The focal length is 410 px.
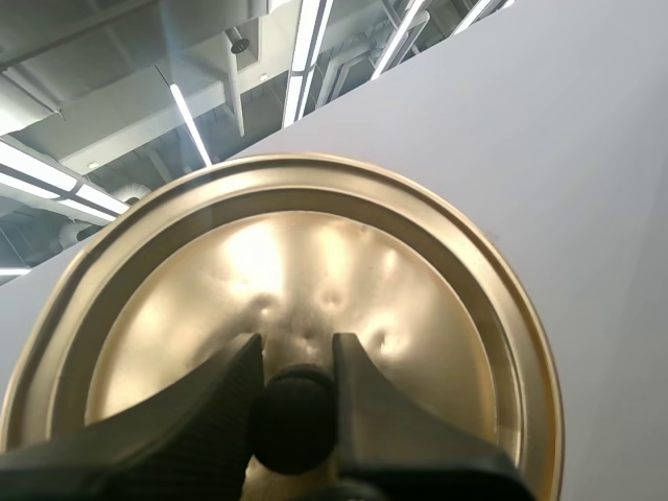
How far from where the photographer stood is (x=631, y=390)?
0.907 ft

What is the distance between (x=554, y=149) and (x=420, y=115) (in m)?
0.096

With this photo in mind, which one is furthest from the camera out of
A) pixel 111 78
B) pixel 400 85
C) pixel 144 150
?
pixel 144 150

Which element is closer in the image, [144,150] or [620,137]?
[620,137]

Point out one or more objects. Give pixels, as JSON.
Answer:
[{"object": "round gold lid", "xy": [346, 271]}]

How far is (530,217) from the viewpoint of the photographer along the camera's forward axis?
0.850ft

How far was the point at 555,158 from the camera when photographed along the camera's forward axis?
264mm

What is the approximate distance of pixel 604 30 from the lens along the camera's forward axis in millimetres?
279

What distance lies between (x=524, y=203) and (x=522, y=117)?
0.055m

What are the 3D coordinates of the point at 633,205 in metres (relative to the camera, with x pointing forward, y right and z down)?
(0.278, 0.203, -0.027)

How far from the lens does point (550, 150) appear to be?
0.863 feet

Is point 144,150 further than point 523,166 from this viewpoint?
Yes

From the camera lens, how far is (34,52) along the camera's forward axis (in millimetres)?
337

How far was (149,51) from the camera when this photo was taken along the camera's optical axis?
1.211 ft

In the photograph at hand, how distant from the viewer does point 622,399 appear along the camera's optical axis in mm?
274

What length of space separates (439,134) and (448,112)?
15mm

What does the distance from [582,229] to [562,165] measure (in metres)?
0.045

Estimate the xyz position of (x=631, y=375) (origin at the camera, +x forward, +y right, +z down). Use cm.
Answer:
(27.7, 20.1, 9.0)
